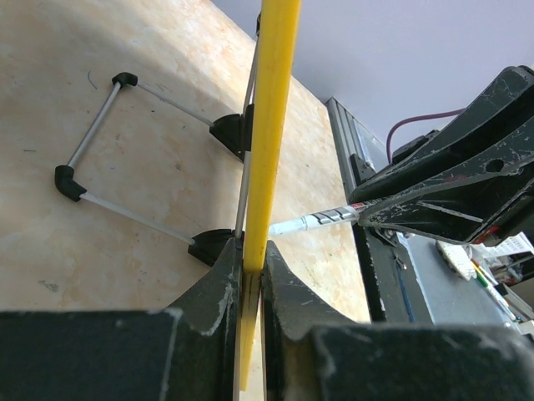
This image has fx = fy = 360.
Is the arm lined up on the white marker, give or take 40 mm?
no
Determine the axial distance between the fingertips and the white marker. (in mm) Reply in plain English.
59 mm from the fingertips.
